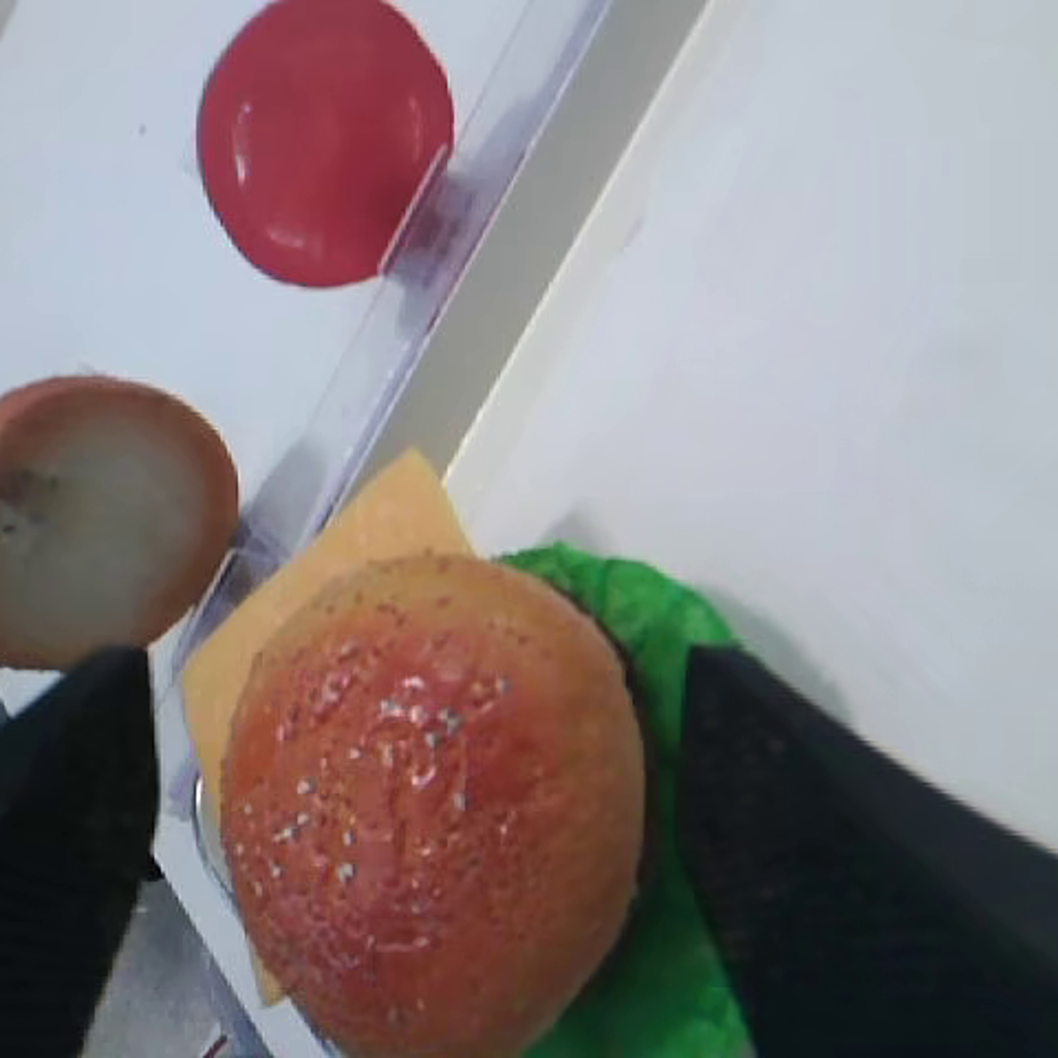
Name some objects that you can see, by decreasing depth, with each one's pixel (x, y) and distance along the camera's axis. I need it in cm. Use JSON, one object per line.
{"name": "red tomato slice", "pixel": [322, 122], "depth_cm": 29.9}
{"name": "yellow cheese slice", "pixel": [404, 510], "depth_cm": 24.2}
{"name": "green lettuce", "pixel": [664, 992], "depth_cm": 21.0}
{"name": "brown bun half", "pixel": [433, 805], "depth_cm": 18.5}

